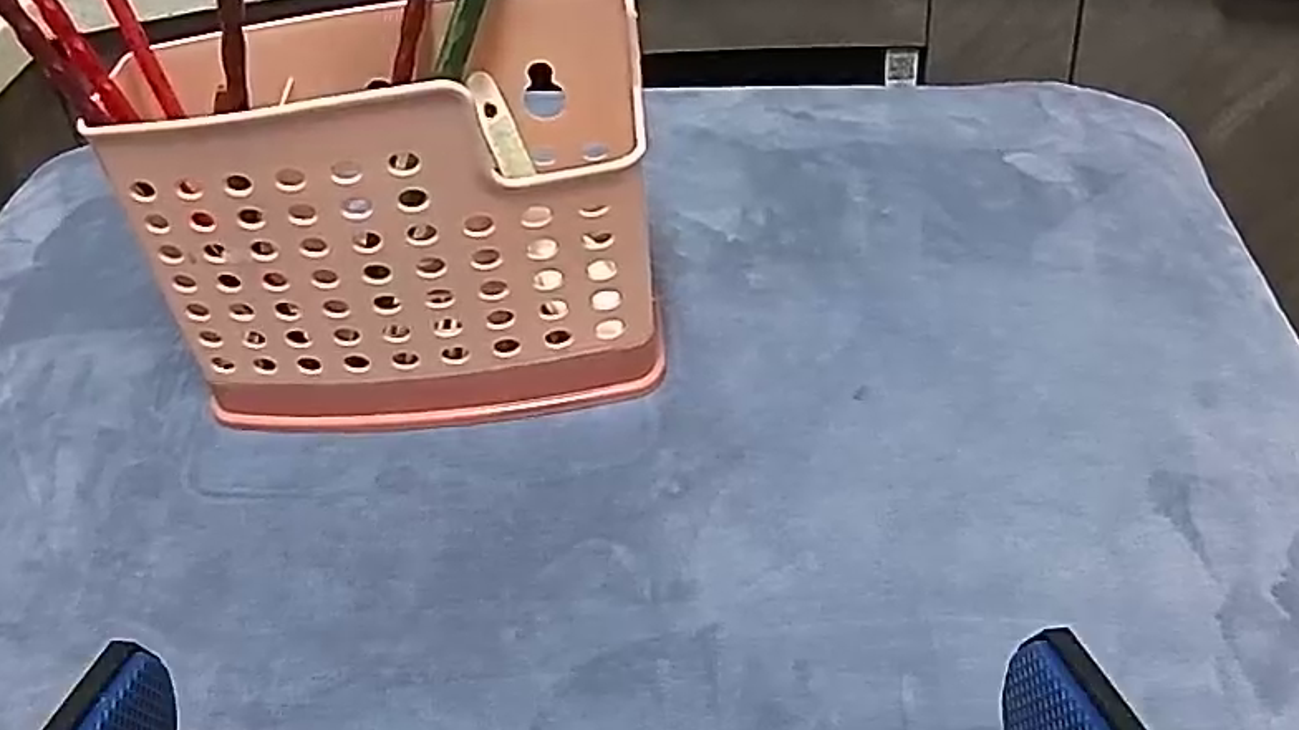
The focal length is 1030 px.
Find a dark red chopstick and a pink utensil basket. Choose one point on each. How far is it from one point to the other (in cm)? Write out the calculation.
Dark red chopstick: pixel (140, 48), depth ≈ 33.8 cm
Pink utensil basket: pixel (342, 250), depth ≈ 33.5 cm
Difference in the image plane ≈ 11.3 cm
Depth difference = 33.8 - 33.5 = 0.3 cm
Total distance = √(difference in the image plane² + depth difference²) = √(11.3² + 0.3²) = 11.3 cm
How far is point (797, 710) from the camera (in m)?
0.29
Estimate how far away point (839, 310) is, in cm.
41.3
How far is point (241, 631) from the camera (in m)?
0.33
